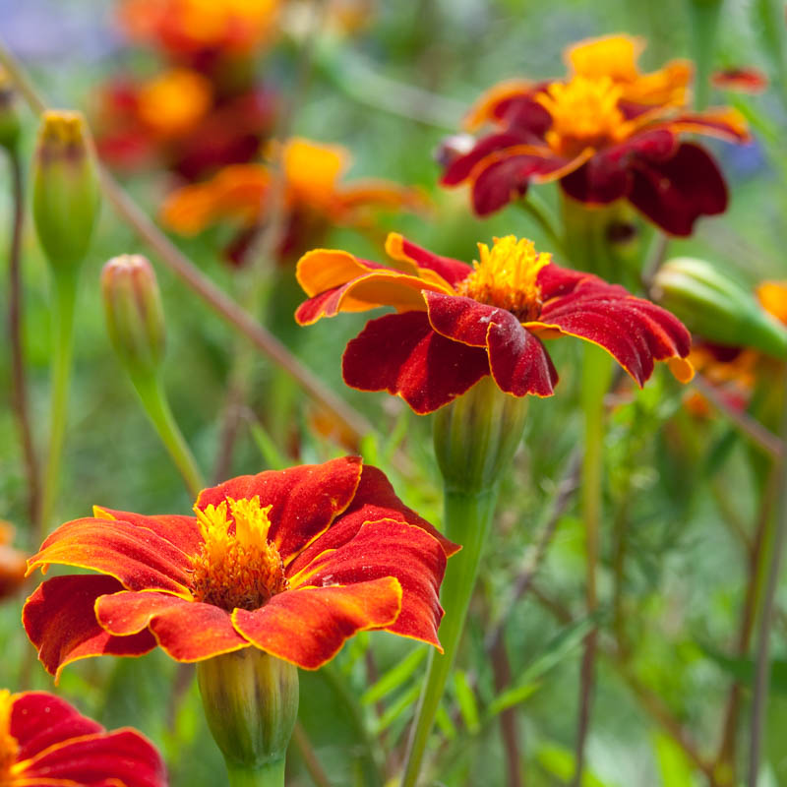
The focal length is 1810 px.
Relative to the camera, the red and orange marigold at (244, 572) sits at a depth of 18.7 cm.
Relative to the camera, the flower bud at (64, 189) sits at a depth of 24.5 cm.
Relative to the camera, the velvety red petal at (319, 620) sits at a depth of 17.0 cm.
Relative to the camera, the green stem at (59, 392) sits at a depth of 24.2 cm.
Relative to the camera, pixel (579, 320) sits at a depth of 19.8 cm.
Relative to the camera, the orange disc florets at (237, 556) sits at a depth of 18.7 cm.
